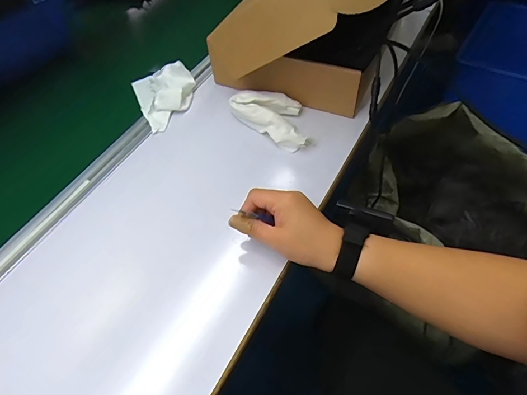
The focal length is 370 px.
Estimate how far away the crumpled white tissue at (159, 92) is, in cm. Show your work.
Edges: (140, 110), (195, 81)
Physical size ≈ 10.7 cm
Size in pixels = √((195 − 140)² + (110 − 81)²) = 62 px
Depth = focal length × physical size ÷ size in pixels = 370 × 10.7 ÷ 62 = 63.9 cm
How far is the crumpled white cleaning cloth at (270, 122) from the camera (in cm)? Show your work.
Edges: (236, 94), (310, 142)
Physical size ≈ 13.8 cm
Size in pixels = √((310 − 236)² + (142 − 94)²) = 88 px
Depth = focal length × physical size ÷ size in pixels = 370 × 13.8 ÷ 88 = 58.0 cm
